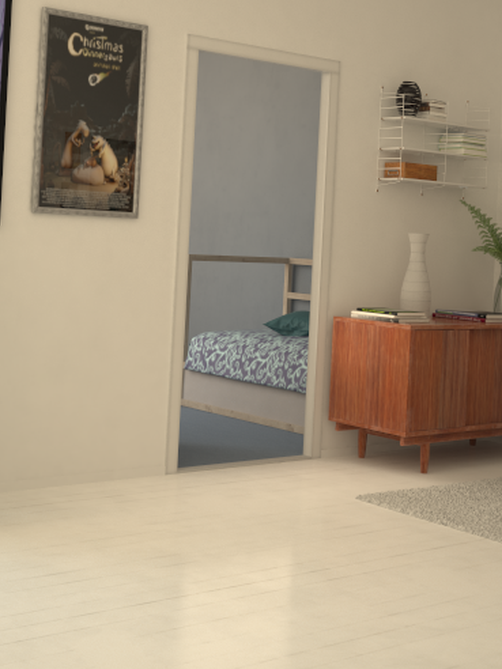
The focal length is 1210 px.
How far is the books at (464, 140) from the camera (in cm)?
668.1
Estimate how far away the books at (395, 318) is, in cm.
605.9
